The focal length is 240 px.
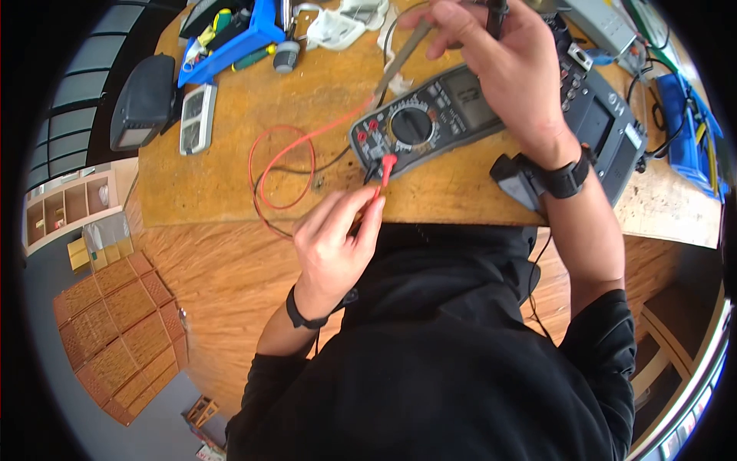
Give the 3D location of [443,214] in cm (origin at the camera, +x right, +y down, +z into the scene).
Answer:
(7.6, -4.0, 29.0)

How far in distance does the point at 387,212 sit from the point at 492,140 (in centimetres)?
16.6

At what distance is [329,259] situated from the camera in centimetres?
21.3

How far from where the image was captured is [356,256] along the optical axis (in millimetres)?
242

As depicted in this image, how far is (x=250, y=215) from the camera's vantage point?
0.359 metres

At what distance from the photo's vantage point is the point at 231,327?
6.381 feet

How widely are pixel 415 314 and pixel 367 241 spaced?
10.8cm

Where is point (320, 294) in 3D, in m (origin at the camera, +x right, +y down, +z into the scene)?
(-0.070, 0.054, 0.254)

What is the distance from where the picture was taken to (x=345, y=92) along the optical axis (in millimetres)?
264

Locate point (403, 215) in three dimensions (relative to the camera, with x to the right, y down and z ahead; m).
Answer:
(0.027, -0.040, 0.302)

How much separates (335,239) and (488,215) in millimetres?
191

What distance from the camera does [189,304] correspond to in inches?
90.54

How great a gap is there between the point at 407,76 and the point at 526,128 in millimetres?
184

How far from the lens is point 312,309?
27.4cm

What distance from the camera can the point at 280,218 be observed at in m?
0.344

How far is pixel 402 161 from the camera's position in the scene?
0.242 meters
